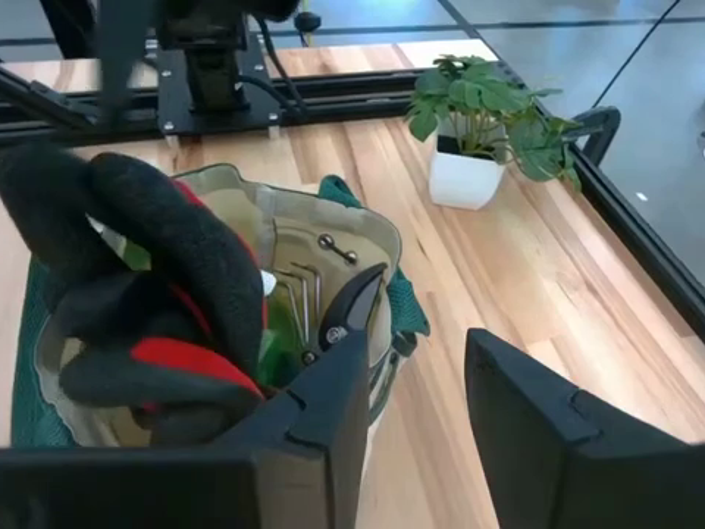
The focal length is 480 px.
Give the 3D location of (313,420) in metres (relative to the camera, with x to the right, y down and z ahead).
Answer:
(-0.005, 0.021, 0.064)

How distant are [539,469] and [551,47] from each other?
3039 mm

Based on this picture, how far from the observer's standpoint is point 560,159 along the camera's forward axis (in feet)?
1.309

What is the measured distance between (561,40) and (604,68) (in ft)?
1.069

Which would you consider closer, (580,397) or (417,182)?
(580,397)

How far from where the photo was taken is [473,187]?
0.446 meters

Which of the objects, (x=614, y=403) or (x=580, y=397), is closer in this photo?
(x=580, y=397)

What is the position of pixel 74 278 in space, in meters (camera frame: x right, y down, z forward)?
(-0.085, 0.004, 0.150)

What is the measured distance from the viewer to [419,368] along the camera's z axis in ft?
1.175

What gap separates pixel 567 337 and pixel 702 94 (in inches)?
108.85

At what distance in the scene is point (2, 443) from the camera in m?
0.310

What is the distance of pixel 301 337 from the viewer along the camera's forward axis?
0.295 m

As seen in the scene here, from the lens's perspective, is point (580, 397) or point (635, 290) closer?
point (580, 397)

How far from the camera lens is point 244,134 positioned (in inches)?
20.89

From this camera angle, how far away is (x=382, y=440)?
323 mm

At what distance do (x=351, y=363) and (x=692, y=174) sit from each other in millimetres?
2400

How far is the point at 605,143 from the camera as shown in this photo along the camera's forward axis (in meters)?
0.568

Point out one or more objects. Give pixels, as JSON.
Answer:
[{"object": "gloves", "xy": [150, 300]}]
